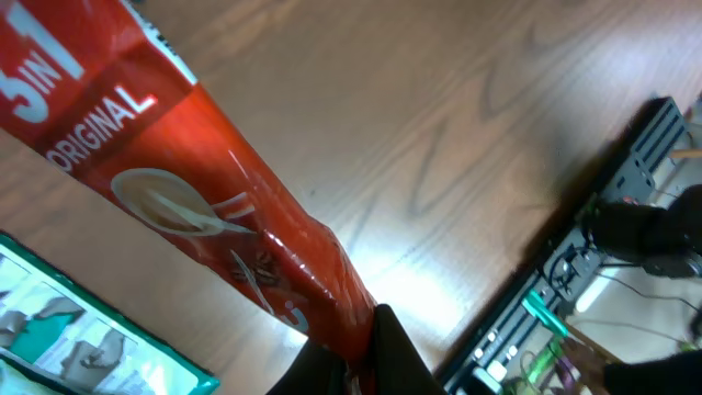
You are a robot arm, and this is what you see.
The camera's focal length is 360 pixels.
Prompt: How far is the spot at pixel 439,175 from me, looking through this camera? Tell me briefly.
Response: Looks like 0.385 m.

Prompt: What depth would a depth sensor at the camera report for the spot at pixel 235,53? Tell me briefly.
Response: 0.305 m, roughly.

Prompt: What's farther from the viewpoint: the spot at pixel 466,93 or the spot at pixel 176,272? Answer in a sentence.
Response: The farther one is the spot at pixel 466,93.

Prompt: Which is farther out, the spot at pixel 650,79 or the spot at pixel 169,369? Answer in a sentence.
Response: The spot at pixel 650,79 is the farther one.

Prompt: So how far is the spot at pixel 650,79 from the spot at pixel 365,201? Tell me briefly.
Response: Close to 0.439 m.

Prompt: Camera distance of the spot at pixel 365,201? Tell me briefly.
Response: 0.360 m from the camera.

